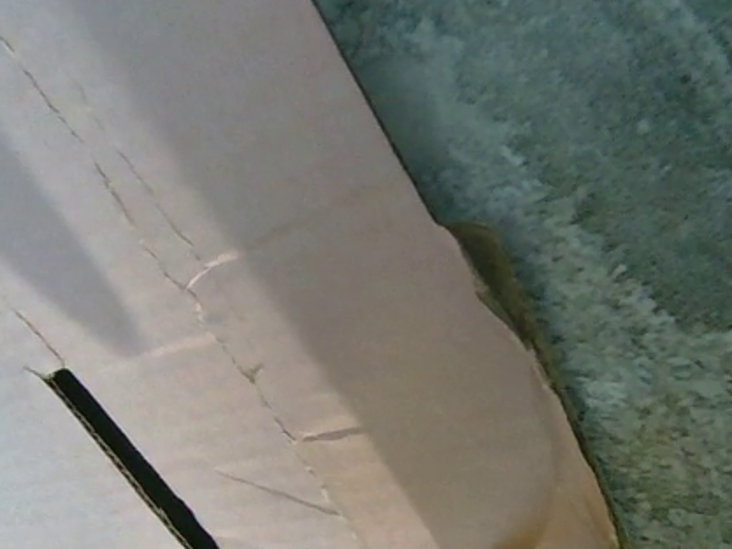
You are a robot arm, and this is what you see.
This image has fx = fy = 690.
Of pixel (132, 377) and pixel (148, 76), the camera is closer to pixel (148, 76).
The distance separating pixel (188, 399) and pixel (213, 530) is roughly 28 millimetres.
The distance between the lens and pixel (420, 365) is 79 millimetres.
